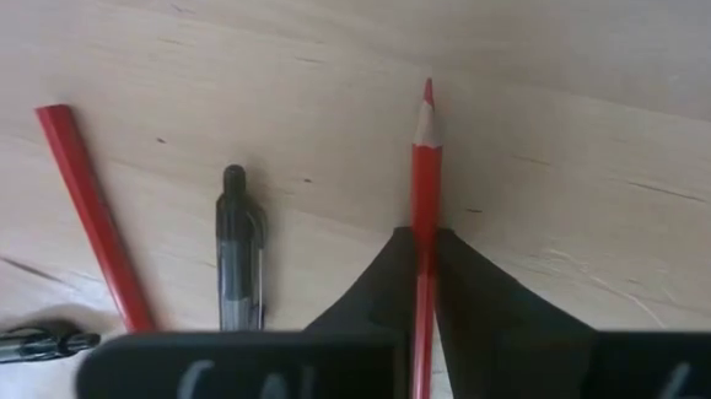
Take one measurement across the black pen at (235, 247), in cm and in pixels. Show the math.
Actual span ≈ 1.4 cm
Endpoints: (216, 247), (264, 247)
Apparent span = 264 − 216 = 48 px
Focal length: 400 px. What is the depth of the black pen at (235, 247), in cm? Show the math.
Depth = focal length × actual span ÷ apparent span = 400 × 1.4 ÷ 48 = 11.7 cm
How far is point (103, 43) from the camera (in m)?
0.114
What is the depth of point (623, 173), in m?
0.096
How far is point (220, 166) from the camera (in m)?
0.118
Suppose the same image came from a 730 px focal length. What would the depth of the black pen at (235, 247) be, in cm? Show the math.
Depth = focal length × actual span ÷ apparent span = 730 × 1.4 ÷ 48 = 21.3 cm
